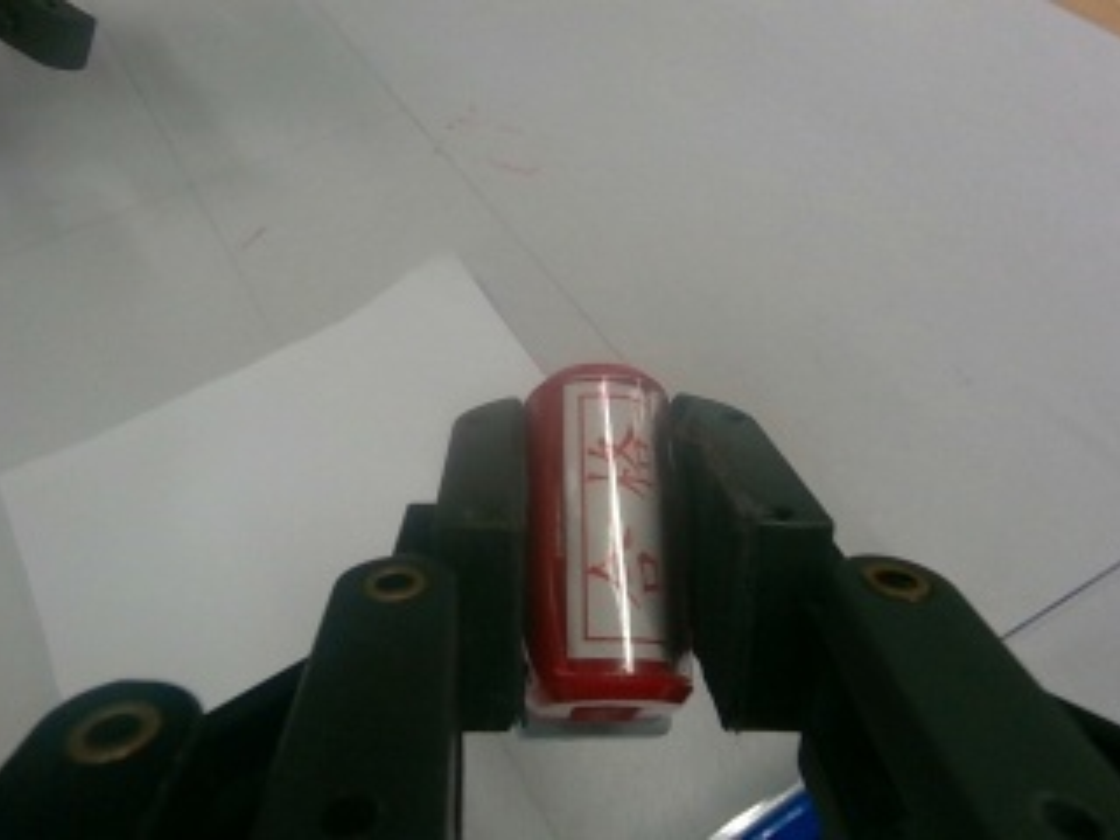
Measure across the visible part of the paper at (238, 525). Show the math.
True size: about 14.9 cm
Endpoints: (43, 622), (536, 380)
Size in the image = sqrt((536 - 43)^2 + (622 - 380)^2) = 549 px
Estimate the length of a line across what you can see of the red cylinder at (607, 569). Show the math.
True size: about 4.7 cm
Endpoints: (605, 365), (609, 722)
Size in the image = sqrt((609 - 605)^2 + (722 - 365)^2) = 357 px
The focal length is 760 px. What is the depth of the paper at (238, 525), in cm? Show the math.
Depth = focal length * true size / size in the image = 760 * 14.9 / 549 = 20.6 cm
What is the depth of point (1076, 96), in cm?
32.0
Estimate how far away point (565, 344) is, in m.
0.247
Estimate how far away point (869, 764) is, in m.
0.063
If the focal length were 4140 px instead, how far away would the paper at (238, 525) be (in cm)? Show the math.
Depth = focal length * true size / size in the image = 4140 * 14.9 / 549 = 112.4 cm
